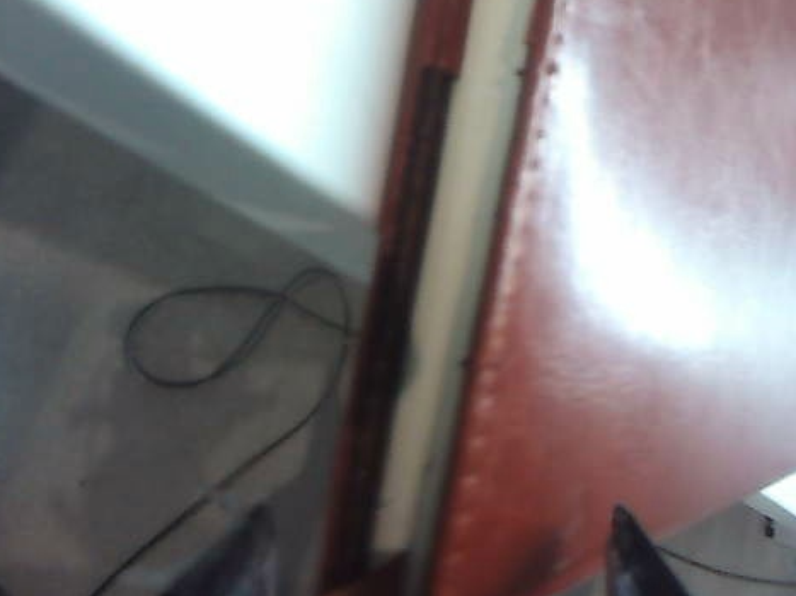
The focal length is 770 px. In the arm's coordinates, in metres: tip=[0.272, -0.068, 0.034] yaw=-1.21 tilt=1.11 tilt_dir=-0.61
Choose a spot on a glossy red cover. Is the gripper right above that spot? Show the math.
Glossy red cover: at (643, 361)
Where the gripper would land: (436, 533)
Error right in the picture ≈ 0.043 m
Error up in the picture ≈ 0.017 m
Picture right, in the arm's axes = (cos(yaw), sin(yaw)) = (cos(-1.21), sin(-1.21)) = (0.353, -0.936)
Picture up, in the arm's axes = (-sin(yaw), cos(yaw)) = (0.936, 0.353)
Move = error right × picture right + error up × picture up = 0.043 × (0.353, -0.936) + 0.017 × (0.936, 0.353) = (0.031, -0.034) m
Target = tip + move = (0.272, -0.068) + (0.031, -0.034) = (0.303, -0.102) m
Distance to move = √(0.031² + (-0.034)²) = 0.046 m
Lined up (within 0.02 m)? 0.046 ≥ 0.02, so no
